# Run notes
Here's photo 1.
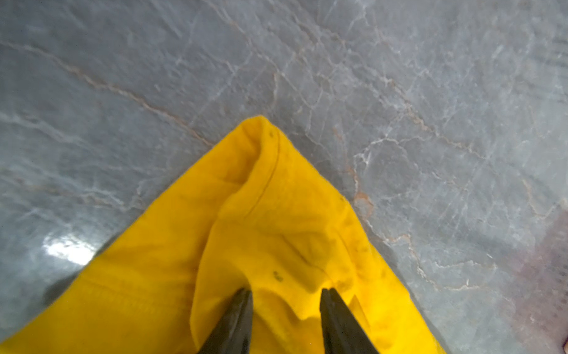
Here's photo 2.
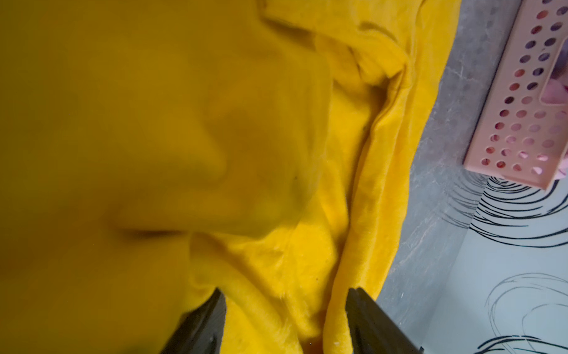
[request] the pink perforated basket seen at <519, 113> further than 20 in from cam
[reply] No.
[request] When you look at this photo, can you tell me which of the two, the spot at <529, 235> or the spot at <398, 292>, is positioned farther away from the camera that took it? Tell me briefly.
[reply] The spot at <529, 235> is the more distant one.
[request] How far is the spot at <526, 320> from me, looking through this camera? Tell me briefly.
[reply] About 18 in.
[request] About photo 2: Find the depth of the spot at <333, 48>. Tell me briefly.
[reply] Approximately 4 in.
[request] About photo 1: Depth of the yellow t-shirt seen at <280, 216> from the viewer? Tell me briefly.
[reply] Its depth is about 3 in.
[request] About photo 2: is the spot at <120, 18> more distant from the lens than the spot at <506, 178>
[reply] No.
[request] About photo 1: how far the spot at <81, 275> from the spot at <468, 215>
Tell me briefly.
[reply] It's about 8 in.
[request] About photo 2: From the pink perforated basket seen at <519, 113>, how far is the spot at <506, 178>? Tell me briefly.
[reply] Just about 3 in.
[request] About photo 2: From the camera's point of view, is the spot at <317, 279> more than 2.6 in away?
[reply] Yes.
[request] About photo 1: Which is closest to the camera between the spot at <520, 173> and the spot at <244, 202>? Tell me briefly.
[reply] Should be the spot at <244, 202>.
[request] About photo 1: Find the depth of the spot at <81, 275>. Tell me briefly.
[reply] That's 3 in.
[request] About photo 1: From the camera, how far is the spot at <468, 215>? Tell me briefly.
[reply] Looks like 6 in.
